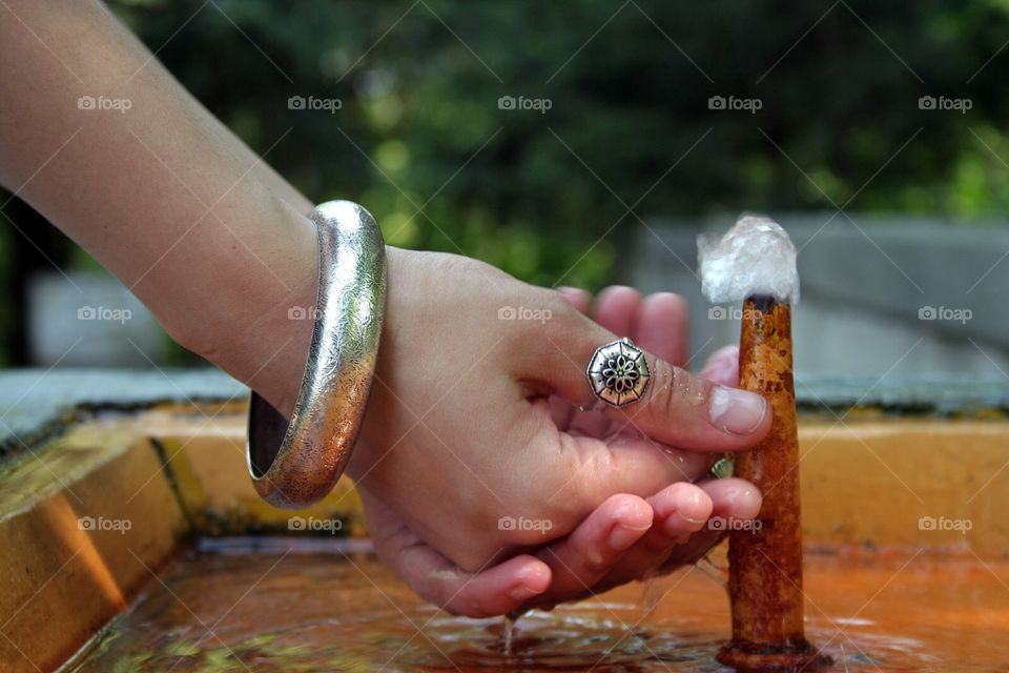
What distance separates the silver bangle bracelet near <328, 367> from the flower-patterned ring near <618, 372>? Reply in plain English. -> It comes to 7.2 cm.
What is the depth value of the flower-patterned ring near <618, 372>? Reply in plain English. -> That's 43.4 cm.
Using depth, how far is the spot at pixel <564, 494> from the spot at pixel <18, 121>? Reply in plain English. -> Around 15.5 cm.
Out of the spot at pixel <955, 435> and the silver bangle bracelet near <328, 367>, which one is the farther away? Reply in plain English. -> I'd go with the spot at pixel <955, 435>.
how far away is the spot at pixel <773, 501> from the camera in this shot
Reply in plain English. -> Somewhere near 42.9 cm.
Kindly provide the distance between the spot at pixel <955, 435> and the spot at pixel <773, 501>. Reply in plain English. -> approx 12.7 cm
